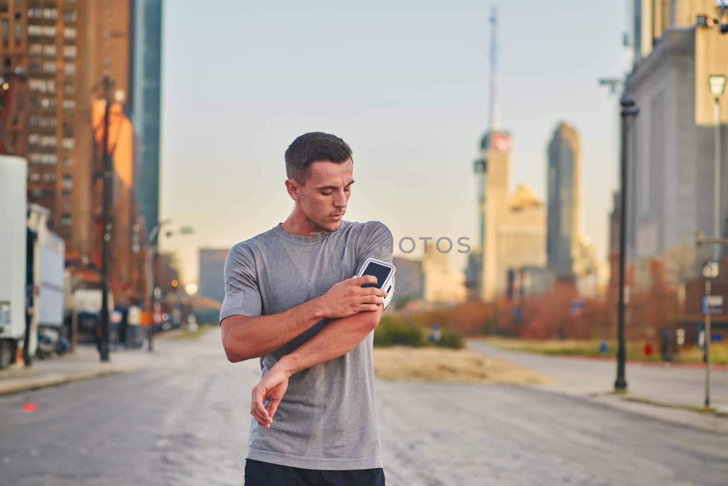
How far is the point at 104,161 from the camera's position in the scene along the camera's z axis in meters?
43.2

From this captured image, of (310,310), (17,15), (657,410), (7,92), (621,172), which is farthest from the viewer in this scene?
(17,15)

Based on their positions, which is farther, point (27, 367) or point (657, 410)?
point (27, 367)

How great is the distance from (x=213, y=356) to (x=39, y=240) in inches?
733

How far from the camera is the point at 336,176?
3510mm

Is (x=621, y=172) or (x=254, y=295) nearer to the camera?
(x=254, y=295)

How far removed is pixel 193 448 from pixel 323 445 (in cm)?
990

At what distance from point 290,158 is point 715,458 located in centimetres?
1115

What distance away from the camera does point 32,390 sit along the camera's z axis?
24.7 metres

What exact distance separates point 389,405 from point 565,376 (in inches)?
700

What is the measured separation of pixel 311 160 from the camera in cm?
352

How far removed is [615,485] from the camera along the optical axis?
10.5 meters

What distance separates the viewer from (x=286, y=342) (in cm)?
347

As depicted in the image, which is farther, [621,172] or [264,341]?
[621,172]

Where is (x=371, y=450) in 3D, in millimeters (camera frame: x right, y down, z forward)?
(25, 736, 3604)

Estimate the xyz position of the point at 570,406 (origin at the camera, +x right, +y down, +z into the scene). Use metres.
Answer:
(4.50, 3.55, 22.11)

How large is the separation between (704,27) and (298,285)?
68.0 feet

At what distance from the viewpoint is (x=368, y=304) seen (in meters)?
3.37

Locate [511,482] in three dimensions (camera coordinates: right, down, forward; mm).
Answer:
(1533, 2493, 10586)

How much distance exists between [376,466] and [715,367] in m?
50.5

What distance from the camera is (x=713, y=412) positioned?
20.6 metres

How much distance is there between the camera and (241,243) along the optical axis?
3.73m

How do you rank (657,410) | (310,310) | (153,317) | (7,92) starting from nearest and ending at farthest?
(310,310), (657,410), (7,92), (153,317)
